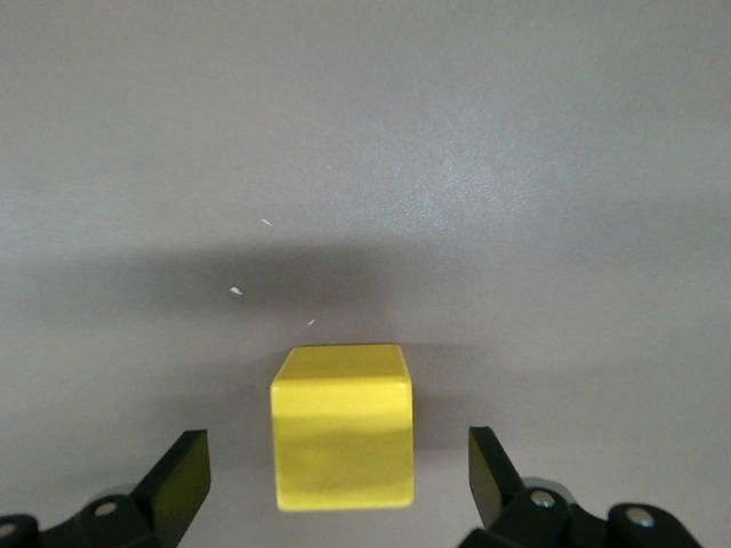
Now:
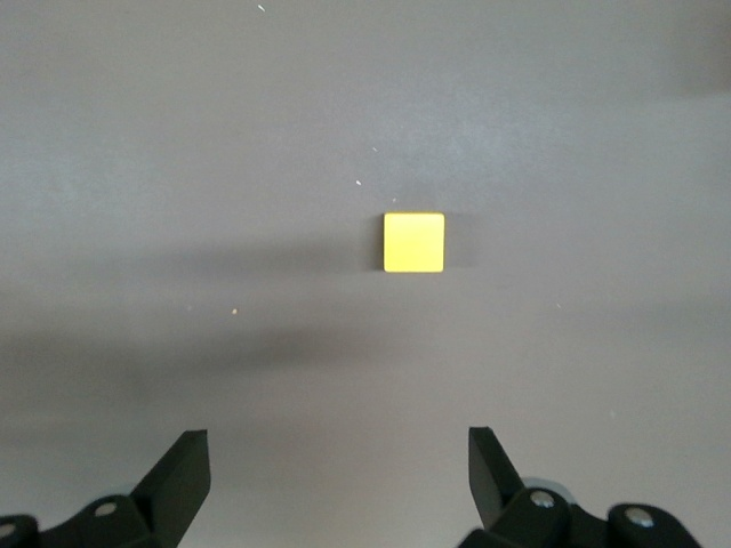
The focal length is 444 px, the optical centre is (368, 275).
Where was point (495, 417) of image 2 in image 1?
out of view
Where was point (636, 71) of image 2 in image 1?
out of view
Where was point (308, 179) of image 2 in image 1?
[130, 289]
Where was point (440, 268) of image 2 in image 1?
[396, 501]
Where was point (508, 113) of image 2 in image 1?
[526, 147]
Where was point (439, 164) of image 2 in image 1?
[391, 252]
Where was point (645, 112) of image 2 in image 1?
out of view
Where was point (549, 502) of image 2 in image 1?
on the gripper
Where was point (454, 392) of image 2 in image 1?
out of view
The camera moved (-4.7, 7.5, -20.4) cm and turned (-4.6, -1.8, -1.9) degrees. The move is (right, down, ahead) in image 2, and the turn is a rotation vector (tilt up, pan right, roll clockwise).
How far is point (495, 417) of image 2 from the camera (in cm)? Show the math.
Same point in image 1: out of view, so can't triangulate
Estimated depth: about 44.5 cm
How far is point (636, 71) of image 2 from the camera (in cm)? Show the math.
Same point in image 1: out of view, so can't triangulate
Estimated depth: about 38.1 cm
